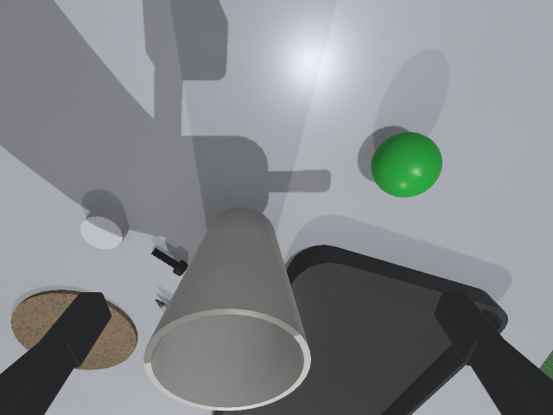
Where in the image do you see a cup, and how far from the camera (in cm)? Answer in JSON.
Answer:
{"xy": [231, 343], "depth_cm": 16.5}

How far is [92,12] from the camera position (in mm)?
142

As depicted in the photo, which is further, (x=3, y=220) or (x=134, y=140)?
(x=3, y=220)

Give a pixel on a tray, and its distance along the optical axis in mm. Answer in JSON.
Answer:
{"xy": [370, 335], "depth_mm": 274}

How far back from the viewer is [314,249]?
0.712ft

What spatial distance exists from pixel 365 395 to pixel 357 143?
303 millimetres

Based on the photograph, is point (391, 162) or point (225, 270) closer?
point (225, 270)

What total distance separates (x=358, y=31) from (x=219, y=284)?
0.152 metres

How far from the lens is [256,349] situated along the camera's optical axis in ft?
0.528

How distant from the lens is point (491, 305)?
0.234 meters

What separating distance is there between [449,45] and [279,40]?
9.8cm

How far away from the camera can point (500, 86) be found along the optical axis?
0.562ft

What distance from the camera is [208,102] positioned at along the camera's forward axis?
16.6 centimetres

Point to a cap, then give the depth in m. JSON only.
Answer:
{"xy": [104, 228], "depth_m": 0.190}

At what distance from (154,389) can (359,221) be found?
285 millimetres

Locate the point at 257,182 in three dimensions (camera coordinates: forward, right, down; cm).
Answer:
(19.3, -1.4, -1.7)

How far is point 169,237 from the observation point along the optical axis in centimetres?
21.0

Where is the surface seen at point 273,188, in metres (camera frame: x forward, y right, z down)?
(0.195, -0.002, -0.014)

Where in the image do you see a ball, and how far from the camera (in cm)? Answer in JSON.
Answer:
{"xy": [406, 164], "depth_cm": 15.3}

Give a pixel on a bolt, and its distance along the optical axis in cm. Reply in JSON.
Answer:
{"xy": [171, 261], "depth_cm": 21.2}

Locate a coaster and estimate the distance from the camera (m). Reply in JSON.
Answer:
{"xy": [52, 306], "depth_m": 0.231}

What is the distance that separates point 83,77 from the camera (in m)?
0.156
